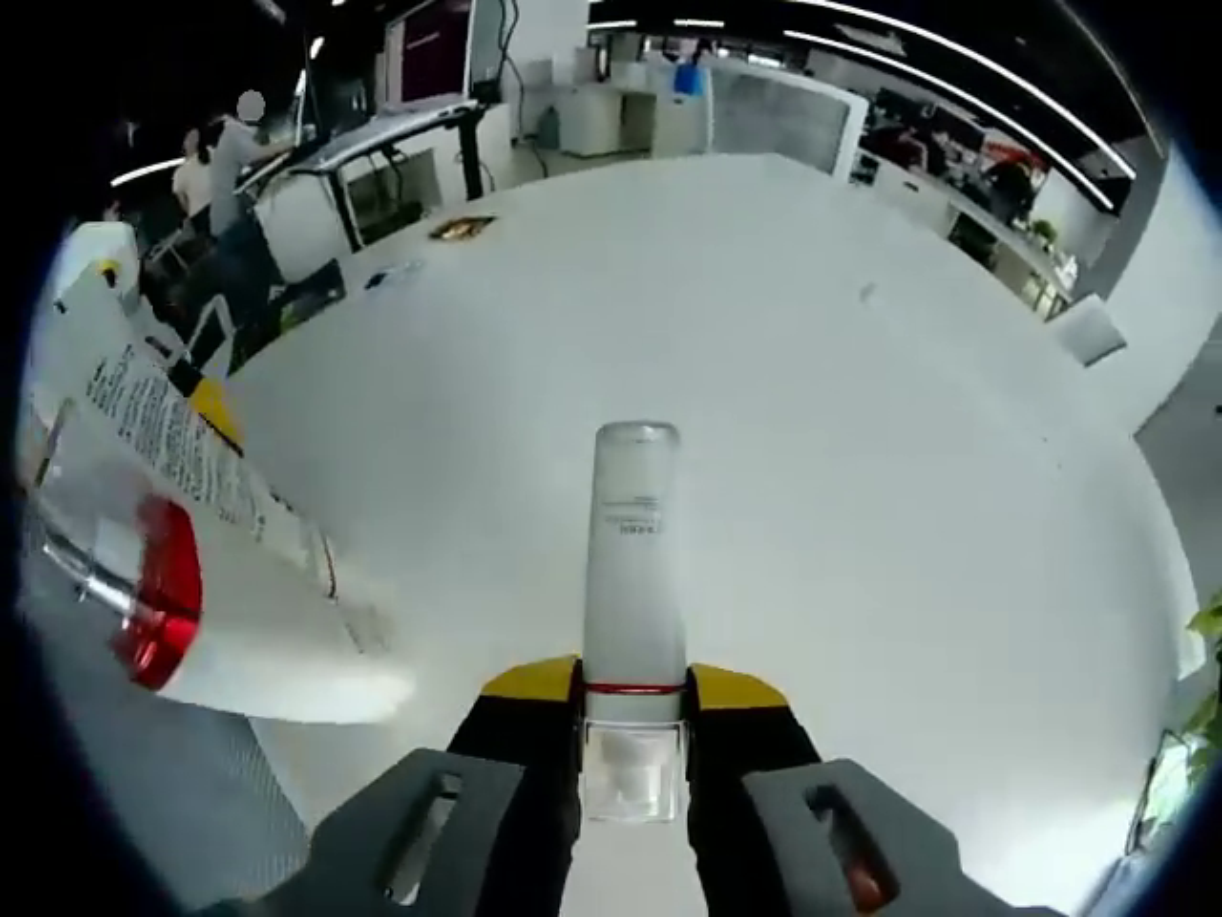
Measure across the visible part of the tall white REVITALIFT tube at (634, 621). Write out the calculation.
True size ≈ 2.6 cm
Endpoints: (585, 621), (682, 621)
Size in pixels = 682 − 585 = 97 px
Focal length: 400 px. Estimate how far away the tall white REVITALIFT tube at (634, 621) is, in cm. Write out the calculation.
Distance from the camera = focal length × true size / size in pixels = 400 × 2.6 / 97 = 10.7 cm
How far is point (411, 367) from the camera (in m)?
0.232
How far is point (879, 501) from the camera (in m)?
0.203
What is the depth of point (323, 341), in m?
0.249
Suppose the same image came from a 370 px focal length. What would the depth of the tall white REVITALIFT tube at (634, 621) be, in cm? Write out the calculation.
Distance from the camera = focal length × true size / size in pixels = 370 × 2.6 / 97 = 9.9 cm
